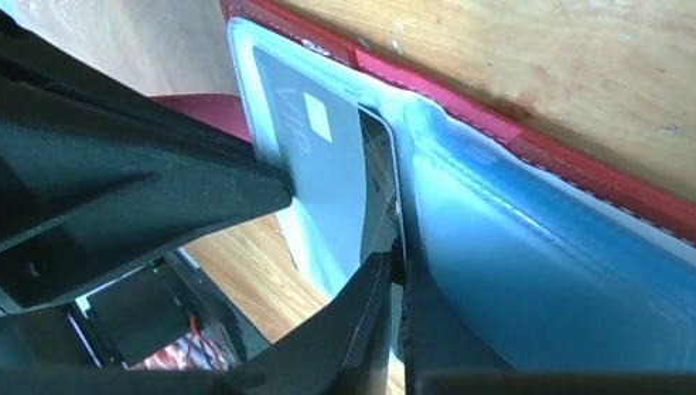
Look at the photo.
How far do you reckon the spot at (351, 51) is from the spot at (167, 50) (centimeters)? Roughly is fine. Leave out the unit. 14
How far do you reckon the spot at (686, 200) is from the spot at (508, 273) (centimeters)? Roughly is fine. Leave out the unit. 4
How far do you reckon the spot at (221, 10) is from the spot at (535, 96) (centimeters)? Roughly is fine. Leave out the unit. 12
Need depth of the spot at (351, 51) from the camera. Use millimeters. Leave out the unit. 126
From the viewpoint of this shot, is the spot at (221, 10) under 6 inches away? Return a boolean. false
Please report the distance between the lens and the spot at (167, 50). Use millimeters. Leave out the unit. 244
